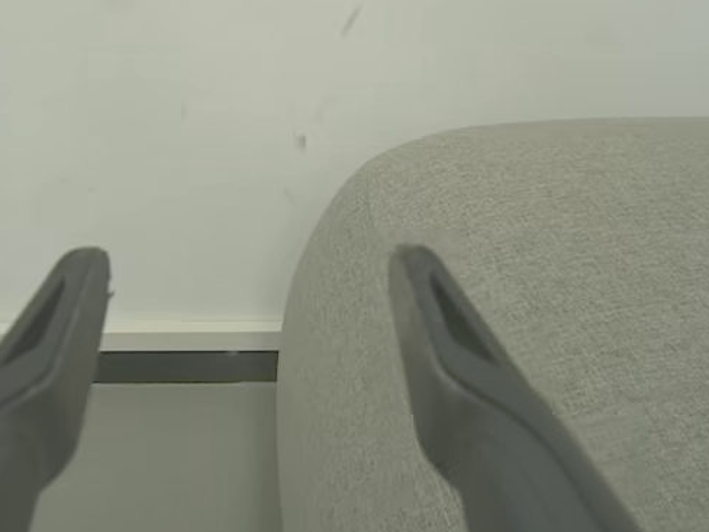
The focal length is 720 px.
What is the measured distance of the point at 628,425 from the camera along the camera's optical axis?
0.697ft

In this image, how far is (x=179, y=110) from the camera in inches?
20.02

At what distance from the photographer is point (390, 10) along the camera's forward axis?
482mm

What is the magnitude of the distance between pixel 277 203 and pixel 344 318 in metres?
0.267

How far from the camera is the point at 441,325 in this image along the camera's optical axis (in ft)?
0.297

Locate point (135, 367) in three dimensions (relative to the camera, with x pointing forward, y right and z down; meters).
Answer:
(0.654, -0.207, 0.096)

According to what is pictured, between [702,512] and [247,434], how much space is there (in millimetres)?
477

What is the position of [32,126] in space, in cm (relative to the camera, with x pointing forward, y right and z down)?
(50.4, -24.0, -10.4)

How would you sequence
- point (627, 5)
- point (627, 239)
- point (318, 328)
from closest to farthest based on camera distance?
point (627, 239) → point (318, 328) → point (627, 5)

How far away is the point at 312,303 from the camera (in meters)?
0.364

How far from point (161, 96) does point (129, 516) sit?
32.5 centimetres

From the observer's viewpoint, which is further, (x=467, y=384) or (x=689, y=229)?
(x=689, y=229)

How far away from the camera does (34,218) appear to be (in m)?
0.552

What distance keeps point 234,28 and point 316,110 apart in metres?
0.084

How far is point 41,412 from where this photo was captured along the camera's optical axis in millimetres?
76

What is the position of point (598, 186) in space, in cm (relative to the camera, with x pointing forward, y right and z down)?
(31.5, 10.3, -3.4)

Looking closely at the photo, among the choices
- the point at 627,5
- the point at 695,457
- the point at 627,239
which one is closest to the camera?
the point at 695,457

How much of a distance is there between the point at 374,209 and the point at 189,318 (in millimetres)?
340

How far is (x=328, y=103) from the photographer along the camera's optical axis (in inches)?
20.36

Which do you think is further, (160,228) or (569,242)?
(160,228)

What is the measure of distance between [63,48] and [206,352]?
299mm

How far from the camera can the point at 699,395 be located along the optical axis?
0.717 ft

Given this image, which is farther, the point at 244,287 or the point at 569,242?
the point at 244,287
